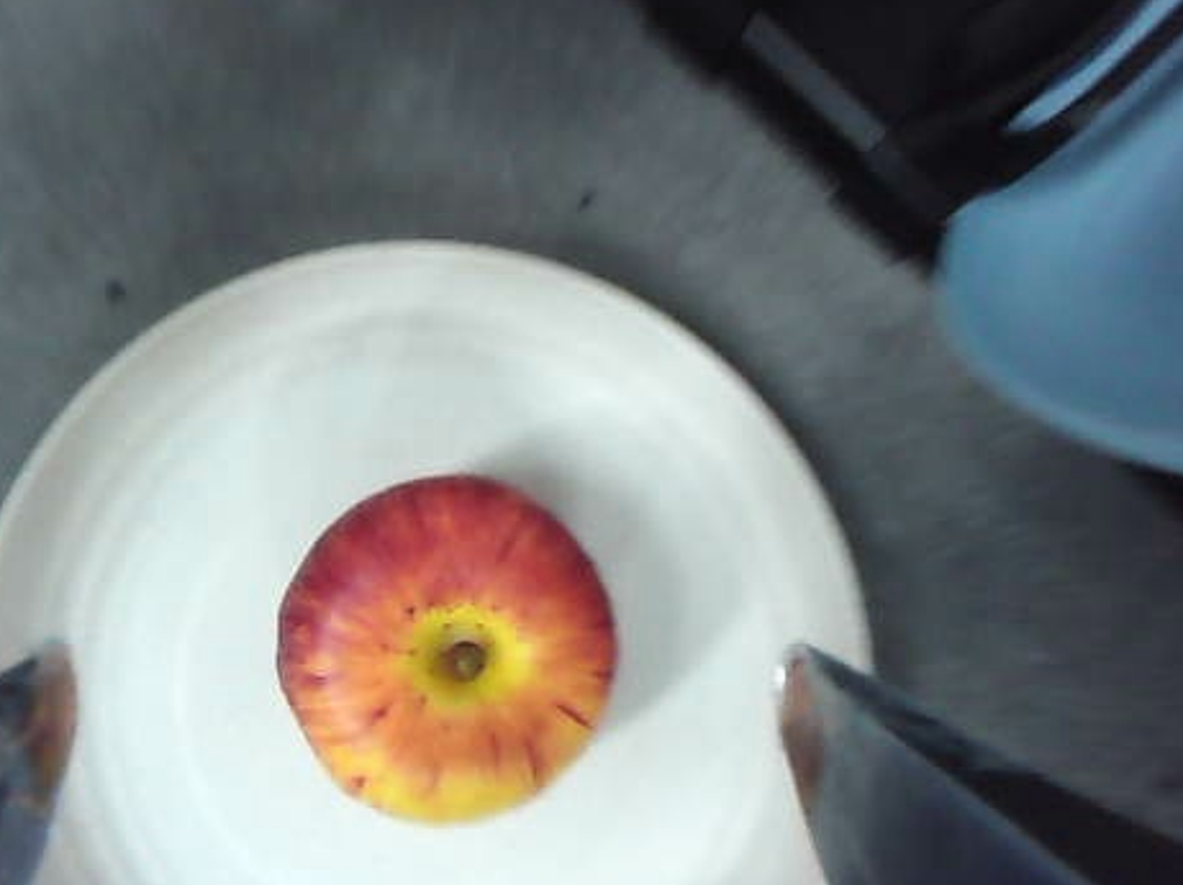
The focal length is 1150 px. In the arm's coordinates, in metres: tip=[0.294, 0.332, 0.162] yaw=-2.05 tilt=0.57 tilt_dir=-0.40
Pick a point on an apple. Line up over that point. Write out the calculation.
Apple: at (445, 647)
Where the gripper would land: (448, 680)
Offset right in the image ≈ -0.001 m
Offset up in the image ≈ 0.005 m
Image right, in the arm's axes = (cos(yaw), sin(yaw)) = (cos(-2.05), sin(-2.05)) = (-0.461, -0.887)
Image up, in the arm's axes = (-sin(yaw), cos(yaw)) = (0.887, -0.461)
Move = offset right × image right + offset up × image up = -0.001 × (-0.461, -0.887) + 0.005 × (0.887, -0.461) = (0.005, -0.001) m
Target = tip + move = (0.294, 0.332) + (0.005, -0.001) = (0.299, 0.331) m
Length of the move = √(0.005² + (-0.001)²) = 0.005 m
Lined up before the move (within 0.02 m)? 0.005 < 0.02, so yes
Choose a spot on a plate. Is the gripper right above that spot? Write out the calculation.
Plate: at (186, 498)
Where the gripper would land: (448, 680)
Offset right in the image ≈ -0.064 m
Offset up in the image ≈ 0.041 m
Image right, in the arm's axes = (cos(yaw), sin(yaw)) = (cos(-2.05), sin(-2.05)) = (-0.461, -0.887)
Image up, in the arm's axes = (-sin(yaw), cos(yaw)) = (0.887, -0.461)
Move = offset right × image right + offset up × image up = -0.064 × (-0.461, -0.887) + 0.041 × (0.887, -0.461) = (0.066, 0.038) m
Target = tip + move = (0.294, 0.332) + (0.066, 0.038) = (0.360, 0.370) m
Length of the move = √(0.066² + 0.038²) = 0.076 m
Lined up (within 0.02 m)? 0.076 ≥ 0.02, so no
